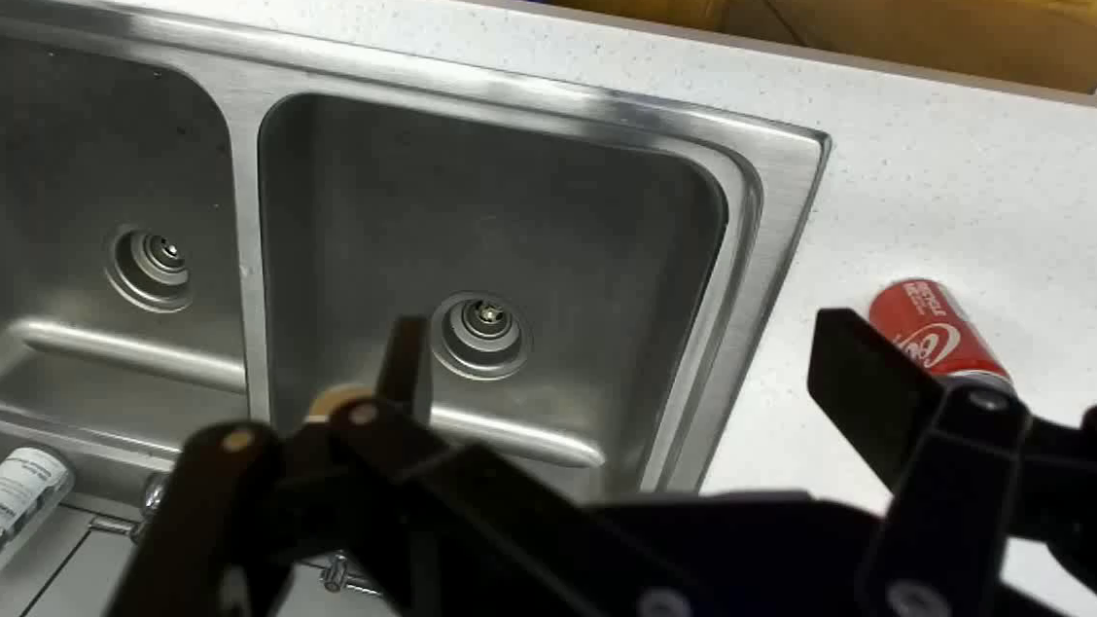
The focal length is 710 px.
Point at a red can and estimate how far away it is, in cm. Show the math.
Pixel: (923, 329)
Opposite edges: (886, 287), (986, 372)
Span in the image = √((986 − 886)² + (372 − 287)²) = 131 px
Physical span ≈ 8.3 cm
Depth = focal length × physical span ÷ span in the image = 710 × 8.3 ÷ 131 = 45.0 cm
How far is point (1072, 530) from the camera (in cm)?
11.3
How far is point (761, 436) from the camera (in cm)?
58.7
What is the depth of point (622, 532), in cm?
8.2
